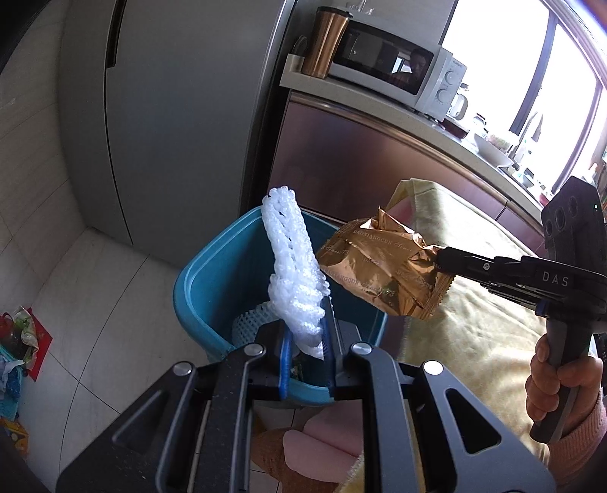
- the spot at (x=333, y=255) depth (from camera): 17 cm
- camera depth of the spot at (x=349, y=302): 28 cm
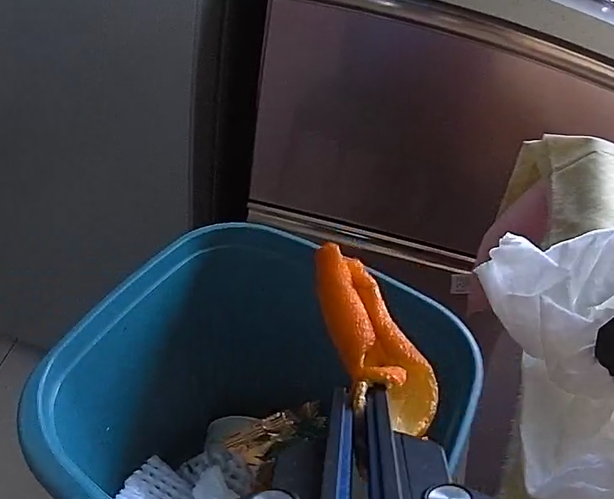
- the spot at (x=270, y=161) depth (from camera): 68 cm
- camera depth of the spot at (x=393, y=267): 72 cm
